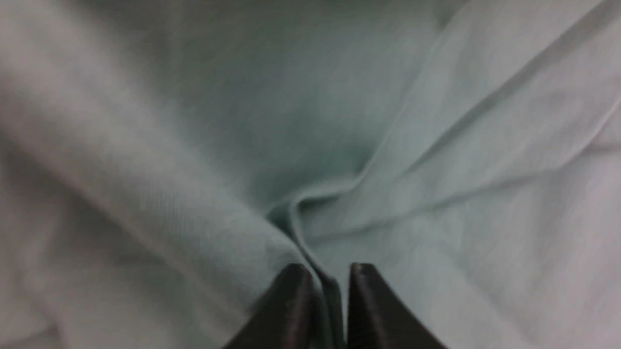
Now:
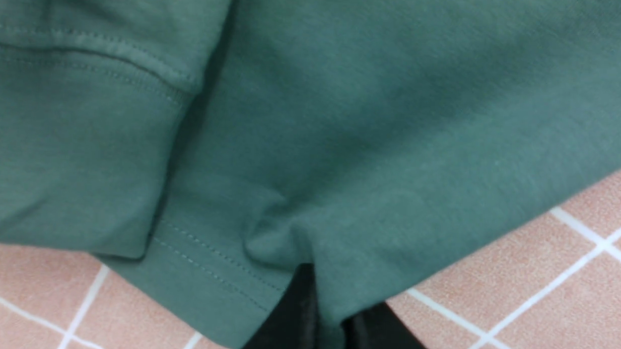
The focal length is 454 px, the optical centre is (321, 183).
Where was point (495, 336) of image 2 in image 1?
out of view
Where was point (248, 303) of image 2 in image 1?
out of view
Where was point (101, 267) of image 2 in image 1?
out of view
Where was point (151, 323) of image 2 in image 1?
out of view
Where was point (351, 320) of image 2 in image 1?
on the gripper
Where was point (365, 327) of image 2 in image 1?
on the gripper
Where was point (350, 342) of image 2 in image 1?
on the gripper
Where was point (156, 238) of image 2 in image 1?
out of view
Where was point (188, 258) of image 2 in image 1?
out of view
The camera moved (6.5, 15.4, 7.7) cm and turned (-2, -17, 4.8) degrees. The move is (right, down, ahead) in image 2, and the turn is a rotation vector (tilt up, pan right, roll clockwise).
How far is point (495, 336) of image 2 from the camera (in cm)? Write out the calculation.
Match in image 1: out of view, so can't triangulate
Depth by eye ≈ 15.8 cm
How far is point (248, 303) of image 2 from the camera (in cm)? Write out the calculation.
Match in image 1: out of view, so can't triangulate
Depth by eye ≈ 14.0 cm
